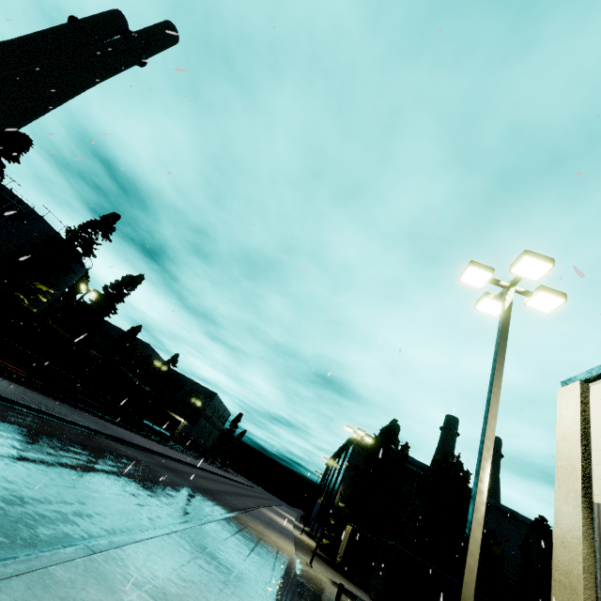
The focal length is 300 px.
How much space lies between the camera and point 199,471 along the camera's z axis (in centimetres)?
4325

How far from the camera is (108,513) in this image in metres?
9.70

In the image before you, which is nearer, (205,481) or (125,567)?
(125,567)

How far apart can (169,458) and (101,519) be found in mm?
30858

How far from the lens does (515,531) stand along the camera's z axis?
137 ft

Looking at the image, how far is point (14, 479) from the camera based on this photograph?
8141 millimetres

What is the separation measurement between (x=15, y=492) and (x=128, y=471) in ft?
35.7

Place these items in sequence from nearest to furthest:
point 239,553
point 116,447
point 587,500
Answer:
point 587,500 → point 239,553 → point 116,447

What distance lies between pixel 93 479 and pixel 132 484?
11.5ft

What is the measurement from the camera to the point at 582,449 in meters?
6.04

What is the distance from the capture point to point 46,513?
24.4 ft

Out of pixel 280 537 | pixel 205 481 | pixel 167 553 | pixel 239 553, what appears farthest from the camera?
pixel 205 481

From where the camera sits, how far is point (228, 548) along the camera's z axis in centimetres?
1270

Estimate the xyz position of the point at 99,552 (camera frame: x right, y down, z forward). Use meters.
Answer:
(-4.33, 5.42, 6.46)

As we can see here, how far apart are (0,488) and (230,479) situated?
72.5 metres

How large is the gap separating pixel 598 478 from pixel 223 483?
53.4 metres

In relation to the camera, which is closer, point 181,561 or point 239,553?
point 181,561

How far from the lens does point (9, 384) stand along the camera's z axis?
762 inches

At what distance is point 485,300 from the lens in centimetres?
884

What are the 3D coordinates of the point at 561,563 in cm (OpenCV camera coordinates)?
(471, 476, 543)

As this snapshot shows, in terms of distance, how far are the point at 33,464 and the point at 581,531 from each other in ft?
47.9

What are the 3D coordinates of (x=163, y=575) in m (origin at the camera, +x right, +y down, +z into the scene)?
(-3.28, 6.60, 7.22)

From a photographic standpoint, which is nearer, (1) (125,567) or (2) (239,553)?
(1) (125,567)
